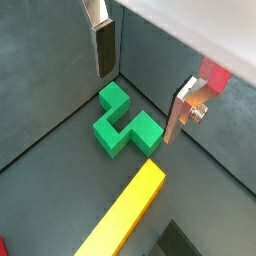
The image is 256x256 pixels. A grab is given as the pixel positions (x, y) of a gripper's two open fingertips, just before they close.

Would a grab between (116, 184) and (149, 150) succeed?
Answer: No

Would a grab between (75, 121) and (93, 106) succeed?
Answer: No

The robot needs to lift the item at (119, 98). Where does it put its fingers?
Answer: [[91, 149], [122, 120]]

